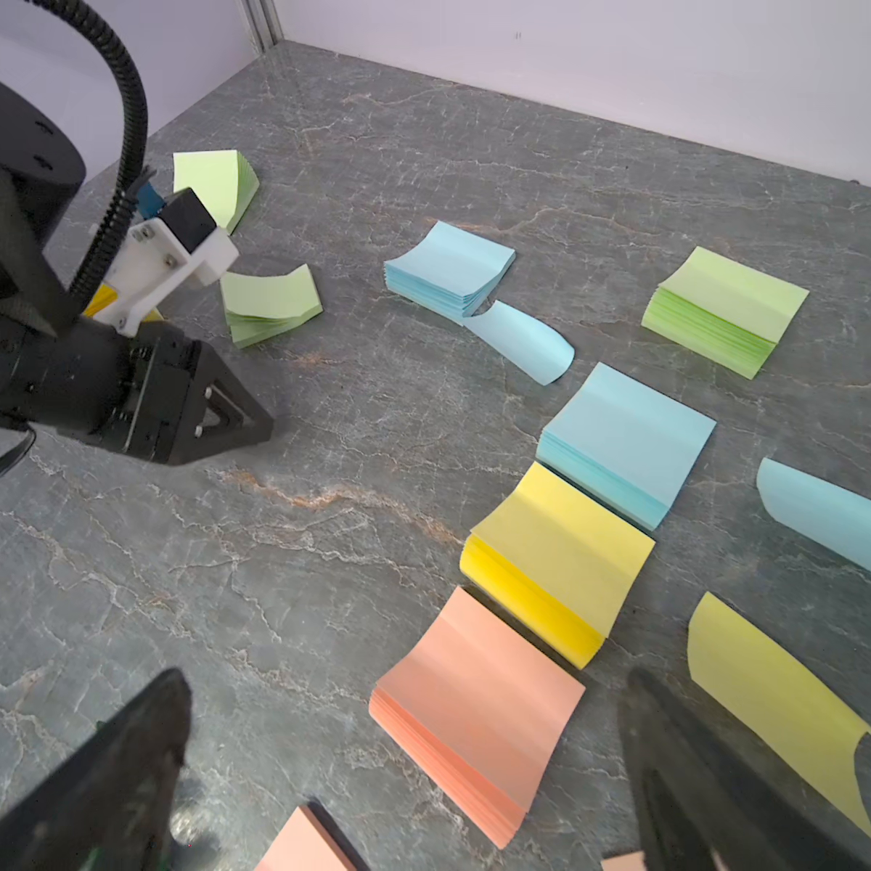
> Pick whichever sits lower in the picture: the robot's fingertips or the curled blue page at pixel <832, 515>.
The robot's fingertips.
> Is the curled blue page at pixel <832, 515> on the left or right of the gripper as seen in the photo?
Right.
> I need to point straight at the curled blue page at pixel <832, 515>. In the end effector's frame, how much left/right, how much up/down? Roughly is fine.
Right: 23cm, down: 7cm.
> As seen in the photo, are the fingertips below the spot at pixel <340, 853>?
No.
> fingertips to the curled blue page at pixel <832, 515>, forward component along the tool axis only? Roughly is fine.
15cm.
